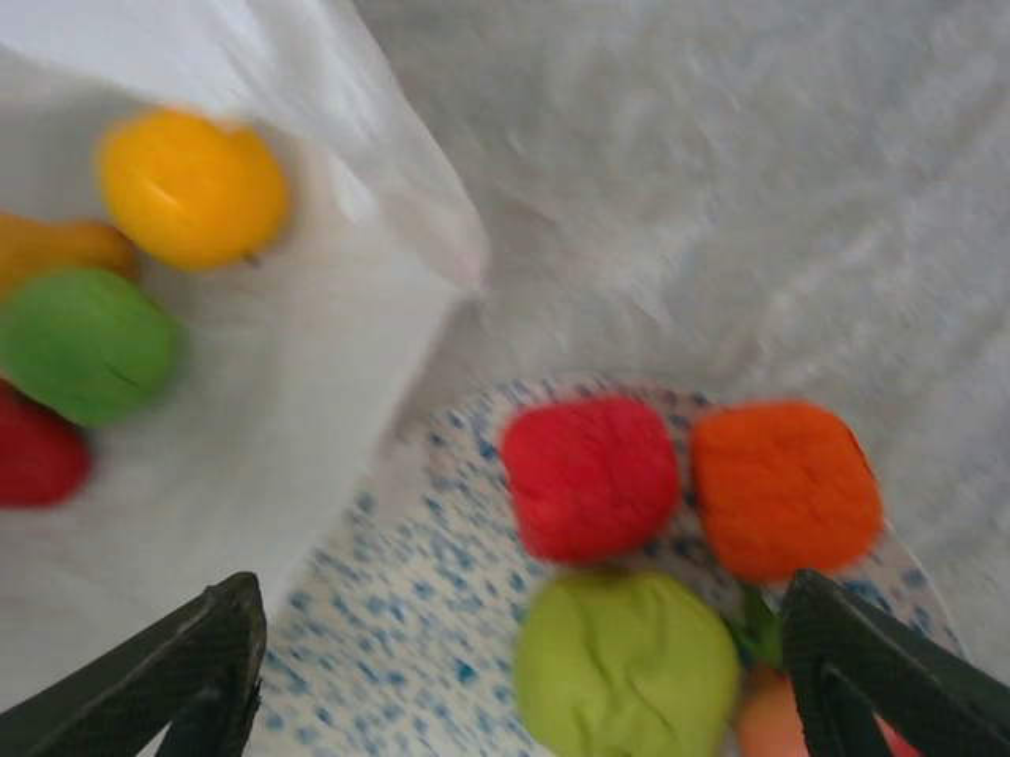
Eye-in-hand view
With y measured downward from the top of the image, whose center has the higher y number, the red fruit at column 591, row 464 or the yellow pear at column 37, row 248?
the red fruit
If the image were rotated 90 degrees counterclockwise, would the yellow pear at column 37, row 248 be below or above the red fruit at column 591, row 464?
below
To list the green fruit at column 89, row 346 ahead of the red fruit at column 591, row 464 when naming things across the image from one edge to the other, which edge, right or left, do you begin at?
left
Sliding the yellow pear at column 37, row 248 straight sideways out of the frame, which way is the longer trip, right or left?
right
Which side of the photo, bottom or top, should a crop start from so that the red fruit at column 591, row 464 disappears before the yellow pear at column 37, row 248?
bottom
